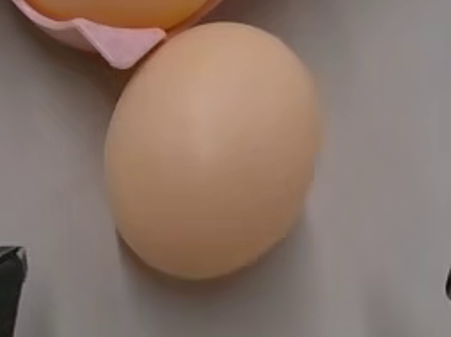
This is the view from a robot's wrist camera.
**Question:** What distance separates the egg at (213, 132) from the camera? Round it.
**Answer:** approx. 11 centimetres

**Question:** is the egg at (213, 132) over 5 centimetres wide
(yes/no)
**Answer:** no

